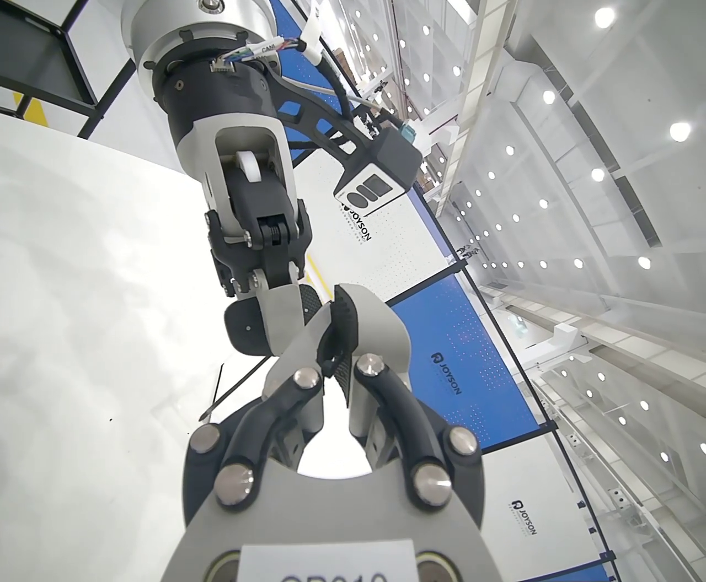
- How far back from the lens is pixel (563, 193)? Roughly is fine. Spell it out.
- Three hundred sixty-nine centimetres
- How far back from the lens is pixel (541, 380)? Roughly is fine. Spell it out.
- Four hundred sixty-one centimetres
- How far back from the lens is pixel (576, 365)? Roughly is fine. Spell it out.
- Four hundred twenty-six centimetres
- How far back from the lens is pixel (407, 41)? Roughly is fine. Spell it out.
- Four hundred twenty-four centimetres
- How far back from the lens is pixel (641, 388)? Roughly is fine. Spell it out.
- Three hundred twenty-four centimetres
- How far back from the lens is pixel (460, 198)? Roughly is fine. Spell it out.
- Five hundred forty-two centimetres
